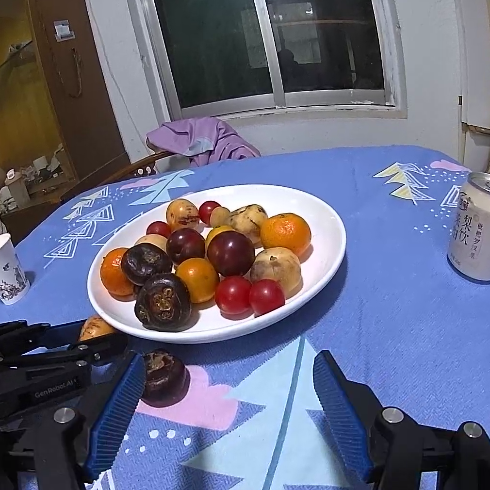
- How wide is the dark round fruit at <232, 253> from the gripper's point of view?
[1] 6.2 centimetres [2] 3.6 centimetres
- 2
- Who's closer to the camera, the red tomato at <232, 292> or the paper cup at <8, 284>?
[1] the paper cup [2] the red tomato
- 2
